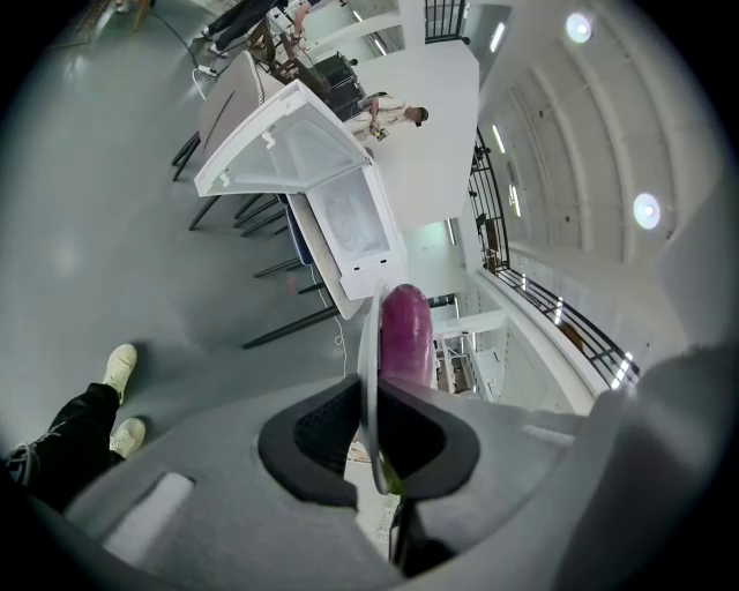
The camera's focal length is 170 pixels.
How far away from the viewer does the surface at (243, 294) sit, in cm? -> I'd estimate 95.3 centimetres.
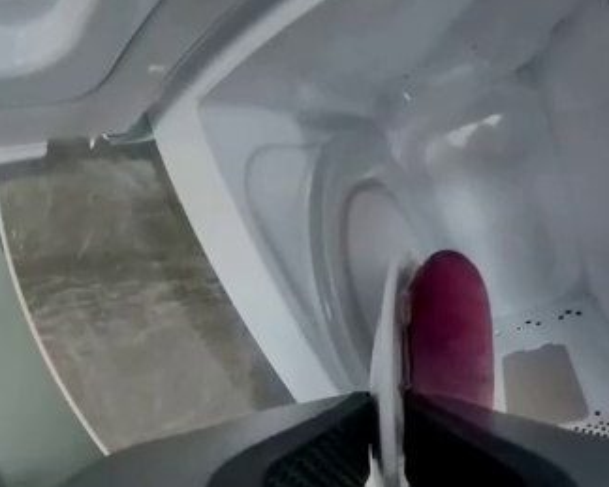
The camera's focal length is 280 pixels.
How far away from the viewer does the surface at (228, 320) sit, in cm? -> I'd estimate 13.9 centimetres.
